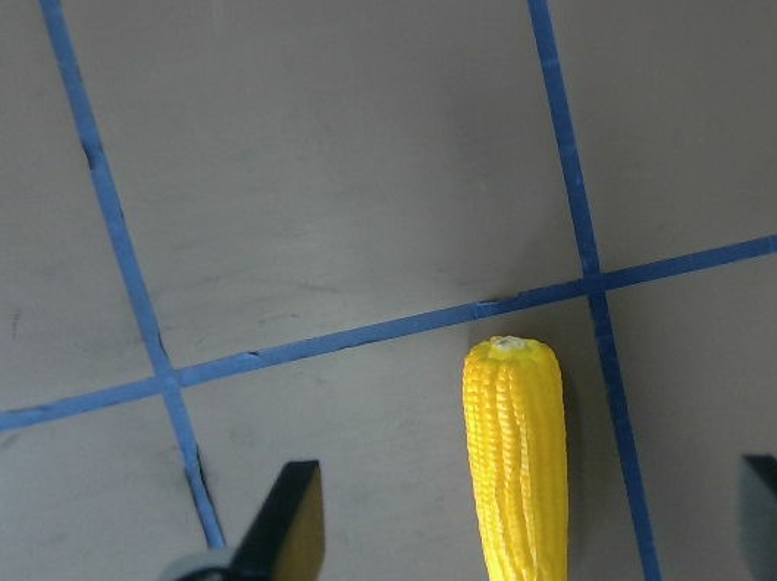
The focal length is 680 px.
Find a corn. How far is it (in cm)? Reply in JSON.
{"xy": [514, 413], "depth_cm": 33.4}
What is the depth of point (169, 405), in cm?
37.9
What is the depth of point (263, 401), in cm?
38.0
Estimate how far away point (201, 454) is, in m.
0.384
